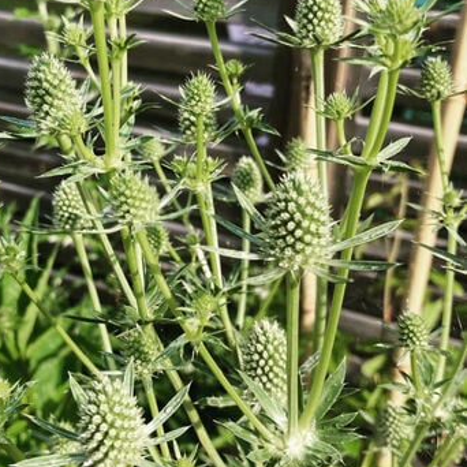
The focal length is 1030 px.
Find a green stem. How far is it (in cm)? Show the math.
Position in the image: (236, 104)
Edges: (205, 22), (269, 190)
Span in the image = √((269 - 205)² + (190 - 22)²) = 180 px
Physical span ≈ 6.0 cm
Distance from the camera = focal length · physical span / span in the image = 1030 · 6.0 / 180 = 34.3 cm
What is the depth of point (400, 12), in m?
0.260
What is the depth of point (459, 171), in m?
0.480
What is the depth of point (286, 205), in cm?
28.4
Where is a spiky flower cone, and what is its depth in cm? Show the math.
Position in the image: (298, 224)
Edges: (296, 172), (298, 271)
Span in the image = √((298 - 296)² + (271 - 172)²) = 99 px
Physical span ≈ 2.7 cm
Distance from the camera = focal length · physical span / span in the image = 1030 · 2.7 / 99 = 28.1 cm
